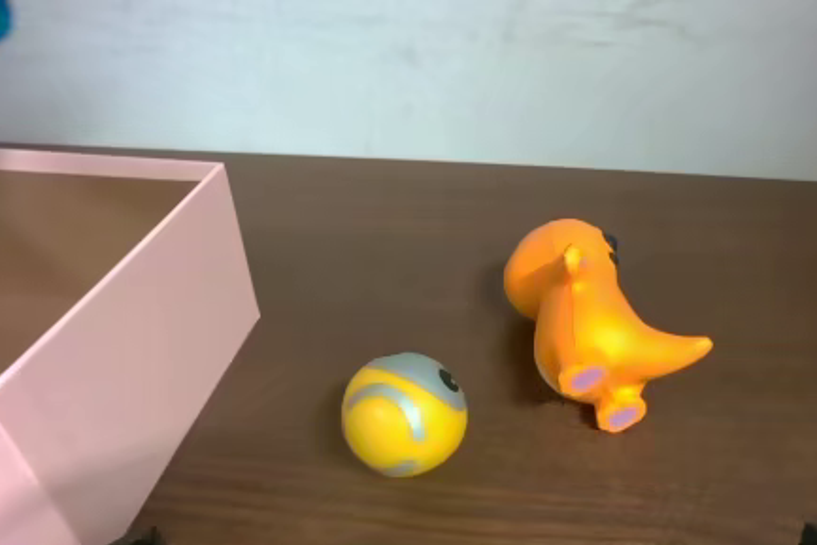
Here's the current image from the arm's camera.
To slip past the orange dinosaur without contact, should the gripper travel along the right or left part of the frame? -> Left
If the orange dinosaur is tapped gently on its left side as the camera sees it, so it shifts a bit, are the yellow ball and the orange dinosaur closer together or further apart afterwards? -> Further apart
